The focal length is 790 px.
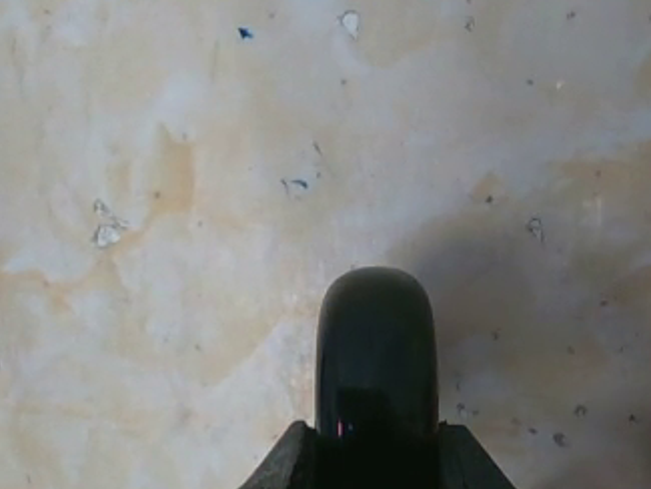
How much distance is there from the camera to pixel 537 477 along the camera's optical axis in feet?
0.504

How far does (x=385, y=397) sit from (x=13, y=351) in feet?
0.468

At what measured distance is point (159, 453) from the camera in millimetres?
205

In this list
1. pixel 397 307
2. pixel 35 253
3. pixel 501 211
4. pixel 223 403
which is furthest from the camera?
pixel 35 253

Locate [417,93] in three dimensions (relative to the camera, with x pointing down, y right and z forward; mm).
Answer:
(-30, 19, 158)

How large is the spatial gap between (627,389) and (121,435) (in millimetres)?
133

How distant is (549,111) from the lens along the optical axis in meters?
0.145

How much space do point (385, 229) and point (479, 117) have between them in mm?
30

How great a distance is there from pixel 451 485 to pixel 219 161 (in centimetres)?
9.9

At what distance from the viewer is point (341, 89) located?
0.167m

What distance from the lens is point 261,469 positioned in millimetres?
117

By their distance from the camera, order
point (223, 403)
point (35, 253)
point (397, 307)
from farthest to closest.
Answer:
point (35, 253)
point (223, 403)
point (397, 307)

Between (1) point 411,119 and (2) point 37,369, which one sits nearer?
(1) point 411,119

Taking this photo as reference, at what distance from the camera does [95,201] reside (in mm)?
205

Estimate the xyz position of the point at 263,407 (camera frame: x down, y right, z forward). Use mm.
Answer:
(39, -15, 186)

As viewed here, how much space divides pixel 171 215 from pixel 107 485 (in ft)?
0.262

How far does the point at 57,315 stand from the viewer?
8.55 inches

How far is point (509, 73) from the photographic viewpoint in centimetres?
14.9

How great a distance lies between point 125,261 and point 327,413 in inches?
3.70

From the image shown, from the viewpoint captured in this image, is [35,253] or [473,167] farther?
[35,253]

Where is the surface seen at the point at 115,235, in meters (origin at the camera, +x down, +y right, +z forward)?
(-0.002, -0.052, 0.203)

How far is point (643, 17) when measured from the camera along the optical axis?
5.33 inches

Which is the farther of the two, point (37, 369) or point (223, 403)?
point (37, 369)
